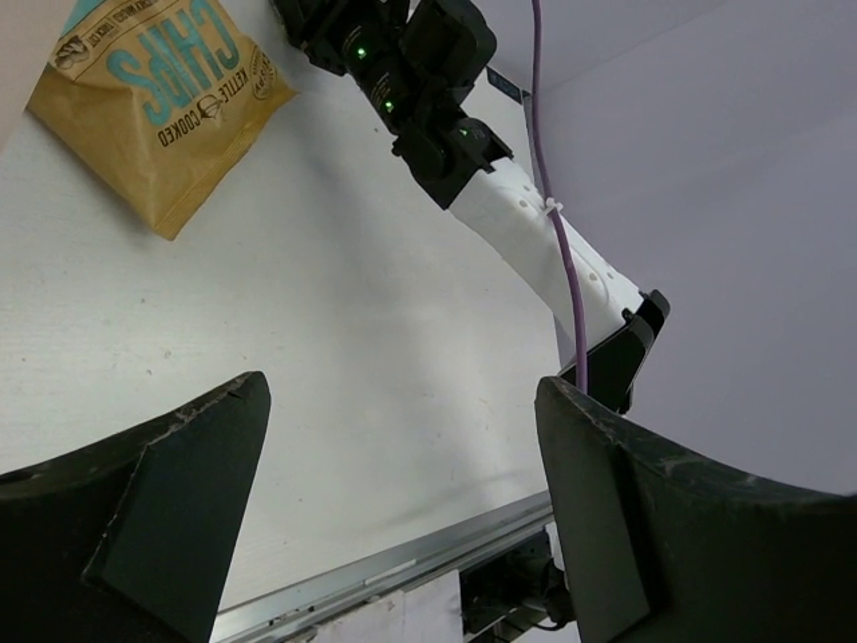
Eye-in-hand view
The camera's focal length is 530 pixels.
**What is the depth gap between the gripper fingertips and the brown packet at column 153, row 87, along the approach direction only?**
About 11.4 in along the axis.

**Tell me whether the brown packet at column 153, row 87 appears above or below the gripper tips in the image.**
In the image, the brown packet at column 153, row 87 is above the gripper tips.

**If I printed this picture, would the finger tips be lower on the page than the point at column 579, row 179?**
Yes.

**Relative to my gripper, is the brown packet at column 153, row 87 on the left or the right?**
It's left for the brown packet at column 153, row 87.

